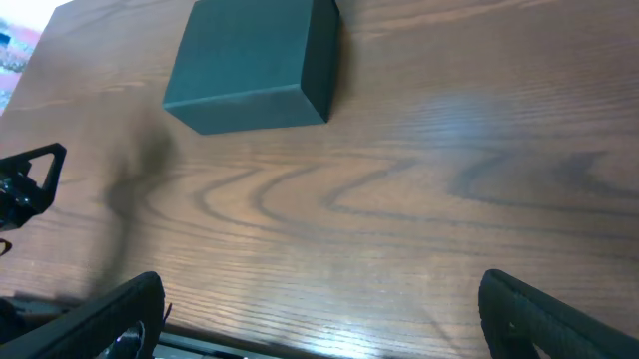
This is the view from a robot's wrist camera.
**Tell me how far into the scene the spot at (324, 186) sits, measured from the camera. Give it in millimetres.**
It's 377 millimetres away.

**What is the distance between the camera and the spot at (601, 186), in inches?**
10.8 inches from the camera.

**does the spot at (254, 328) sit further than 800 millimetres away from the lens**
nope

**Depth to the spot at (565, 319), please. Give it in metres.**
0.065 metres, roughly.

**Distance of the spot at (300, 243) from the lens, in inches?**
Its depth is about 14.4 inches.

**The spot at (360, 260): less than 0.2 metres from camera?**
nope

